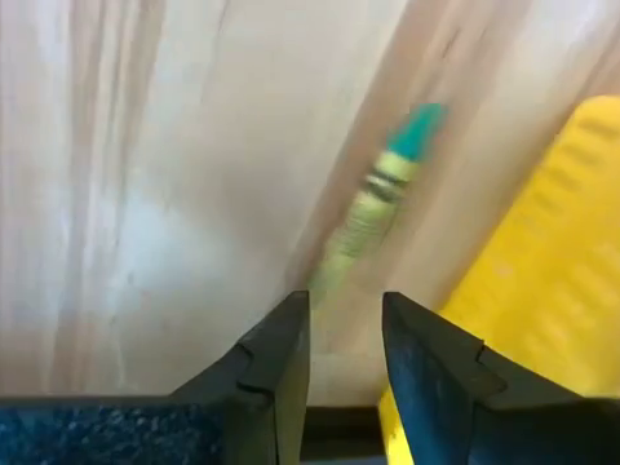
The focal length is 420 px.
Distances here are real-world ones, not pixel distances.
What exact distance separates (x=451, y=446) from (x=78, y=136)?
0.295 feet

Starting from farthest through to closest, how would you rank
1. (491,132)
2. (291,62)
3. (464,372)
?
(491,132), (291,62), (464,372)

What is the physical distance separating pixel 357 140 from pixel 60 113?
2.50 inches

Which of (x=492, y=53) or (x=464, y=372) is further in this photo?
(x=492, y=53)

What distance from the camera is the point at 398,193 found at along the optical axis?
114 mm

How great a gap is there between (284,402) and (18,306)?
0.260 ft

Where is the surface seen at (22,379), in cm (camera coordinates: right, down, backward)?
(-8.1, 4.1, -11.6)

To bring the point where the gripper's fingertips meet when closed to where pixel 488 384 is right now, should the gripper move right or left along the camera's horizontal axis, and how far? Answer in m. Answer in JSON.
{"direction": "right", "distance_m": 0.016}

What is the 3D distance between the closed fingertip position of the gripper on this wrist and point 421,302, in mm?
45

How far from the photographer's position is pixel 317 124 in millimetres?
97

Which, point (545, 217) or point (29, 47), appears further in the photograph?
point (545, 217)

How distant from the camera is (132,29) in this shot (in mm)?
76

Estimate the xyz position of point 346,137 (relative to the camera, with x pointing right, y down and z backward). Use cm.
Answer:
(0.9, -2.3, -10.1)

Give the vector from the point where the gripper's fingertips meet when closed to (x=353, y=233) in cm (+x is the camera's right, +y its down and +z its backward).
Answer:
(0.2, -2.0, -0.9)

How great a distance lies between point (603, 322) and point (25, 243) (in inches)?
4.99

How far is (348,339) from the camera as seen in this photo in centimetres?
14.5

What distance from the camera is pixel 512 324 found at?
10.7cm

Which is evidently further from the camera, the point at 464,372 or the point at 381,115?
the point at 381,115

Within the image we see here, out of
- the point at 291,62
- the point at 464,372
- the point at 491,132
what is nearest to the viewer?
the point at 464,372

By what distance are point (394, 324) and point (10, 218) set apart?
0.285 ft

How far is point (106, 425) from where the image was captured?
1.38 inches

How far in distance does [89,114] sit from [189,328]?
0.216 feet

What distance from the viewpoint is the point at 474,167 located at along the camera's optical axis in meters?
0.12

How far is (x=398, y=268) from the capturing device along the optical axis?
0.431ft

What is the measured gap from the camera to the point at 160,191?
0.314 feet

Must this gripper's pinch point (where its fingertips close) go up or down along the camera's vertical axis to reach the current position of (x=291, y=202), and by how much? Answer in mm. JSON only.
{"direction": "up", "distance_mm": 28}

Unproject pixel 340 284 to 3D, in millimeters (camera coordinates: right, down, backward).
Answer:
(9, 16, -129)
